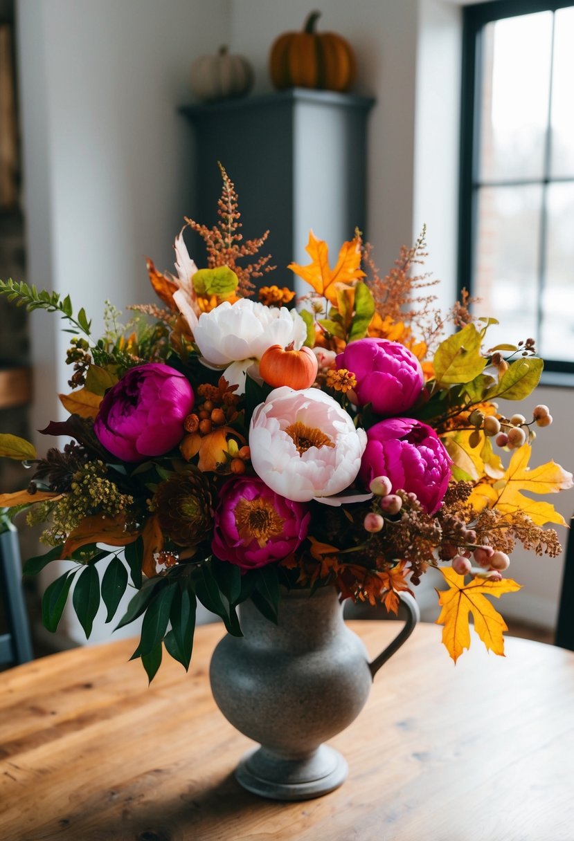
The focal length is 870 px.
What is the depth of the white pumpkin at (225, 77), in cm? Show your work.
Opposite edges: (190, 74), (253, 74)
Actual size ≈ 21.3 cm
Size in the image = 253 − 190 = 63 px
Distance from the camera = focal length × actual size / size in the image = 870 × 21.3 / 63 = 294.1 cm
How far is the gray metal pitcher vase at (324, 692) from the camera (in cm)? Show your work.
Opposite edges: (317, 589), (316, 797)
Actual size ≈ 23.0 cm
Size in the image = √((317 − 316)² + (797 − 589)²) = 208 px
Distance from the camera = focal length × actual size / size in the image = 870 × 23.0 / 208 = 96.2 cm
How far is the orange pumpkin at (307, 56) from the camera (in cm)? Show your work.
Opposite edges: (268, 59), (355, 59)
Actual size ≈ 28.1 cm
Size in the image = 355 − 268 = 87 px
Distance from the camera = focal length × actual size / size in the image = 870 × 28.1 / 87 = 281.0 cm
